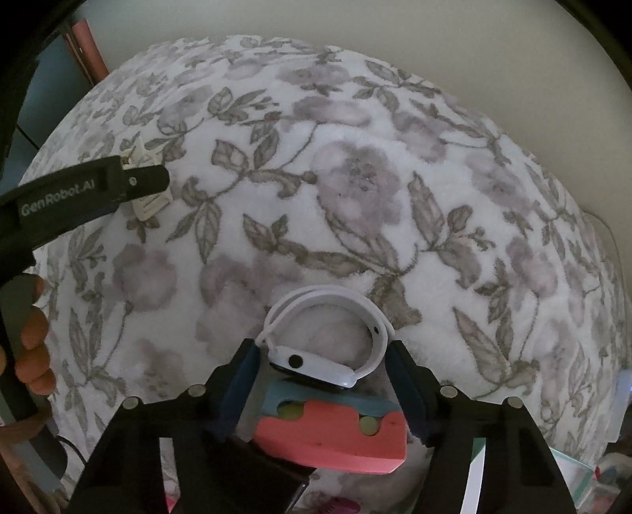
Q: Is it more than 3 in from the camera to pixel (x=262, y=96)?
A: yes
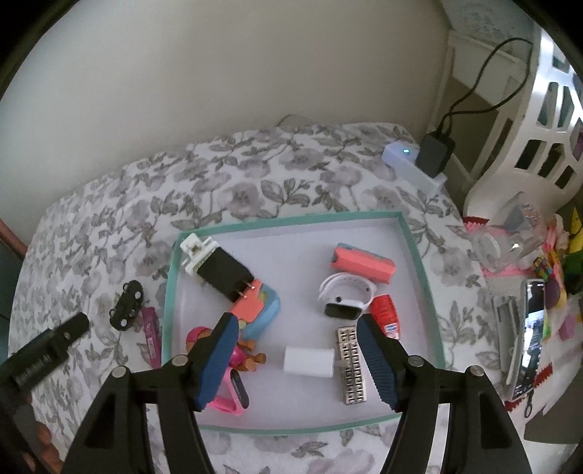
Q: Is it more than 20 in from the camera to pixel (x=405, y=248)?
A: no
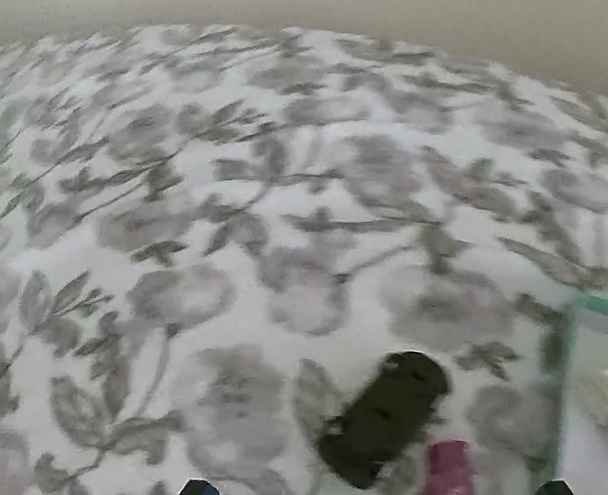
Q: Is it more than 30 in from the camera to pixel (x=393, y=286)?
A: no
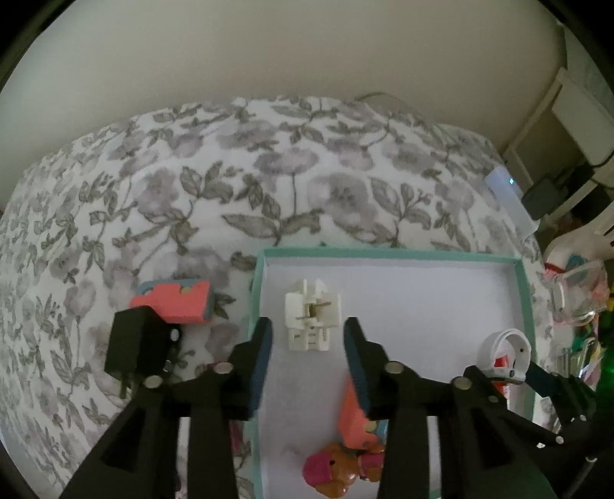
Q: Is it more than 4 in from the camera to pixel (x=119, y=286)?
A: yes
